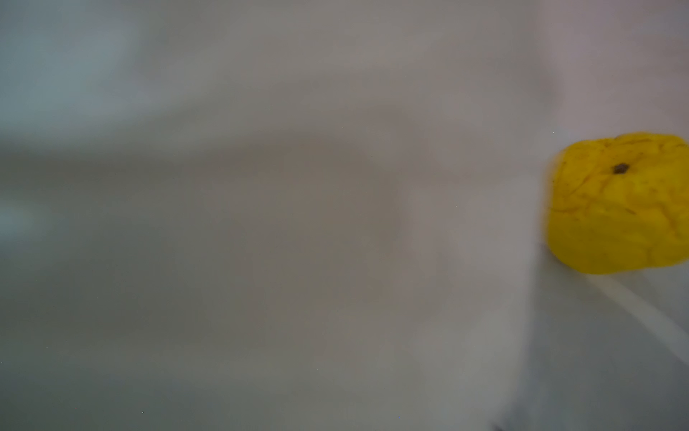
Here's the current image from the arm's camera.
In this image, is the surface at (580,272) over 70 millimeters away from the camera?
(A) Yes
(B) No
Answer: A
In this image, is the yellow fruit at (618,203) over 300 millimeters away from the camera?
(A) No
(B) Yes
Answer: A
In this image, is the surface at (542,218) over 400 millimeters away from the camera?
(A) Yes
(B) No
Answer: B
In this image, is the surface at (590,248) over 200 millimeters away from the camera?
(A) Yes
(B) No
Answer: B
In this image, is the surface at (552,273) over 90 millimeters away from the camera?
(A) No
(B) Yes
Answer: B
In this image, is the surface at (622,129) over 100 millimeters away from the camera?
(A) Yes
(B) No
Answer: A
